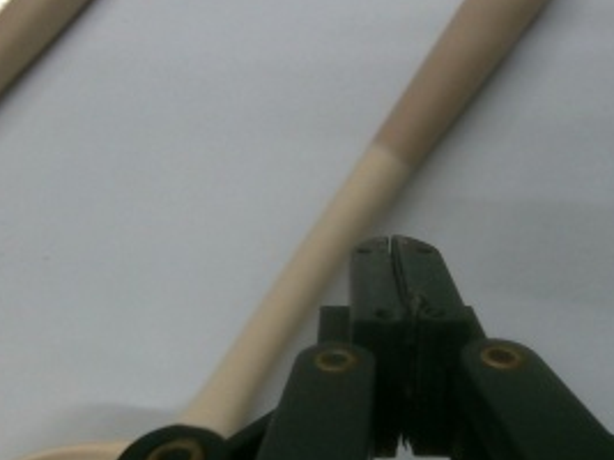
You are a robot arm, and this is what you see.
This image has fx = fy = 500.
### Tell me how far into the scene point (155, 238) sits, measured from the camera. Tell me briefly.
In this image, the depth of point (155, 238) is roughly 20.4 centimetres.

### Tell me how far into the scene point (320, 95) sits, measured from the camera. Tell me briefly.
In this image, the depth of point (320, 95) is roughly 19.2 centimetres.

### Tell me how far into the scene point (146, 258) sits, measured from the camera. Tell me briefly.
In this image, the depth of point (146, 258) is roughly 20.4 centimetres.

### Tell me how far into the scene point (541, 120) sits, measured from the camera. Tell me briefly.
In this image, the depth of point (541, 120) is roughly 16.1 centimetres.

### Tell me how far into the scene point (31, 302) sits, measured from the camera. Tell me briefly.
In this image, the depth of point (31, 302) is roughly 21.7 centimetres.

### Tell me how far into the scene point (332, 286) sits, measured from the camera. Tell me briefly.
In this image, the depth of point (332, 286) is roughly 17.3 centimetres.

